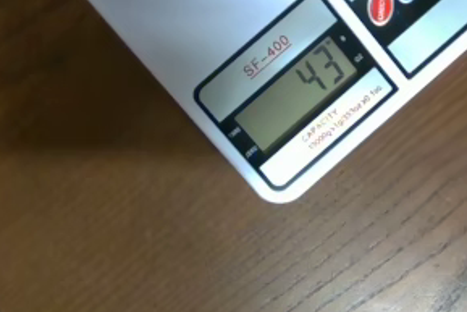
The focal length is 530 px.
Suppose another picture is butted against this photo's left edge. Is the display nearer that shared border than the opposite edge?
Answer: no
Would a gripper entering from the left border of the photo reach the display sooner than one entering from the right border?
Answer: no
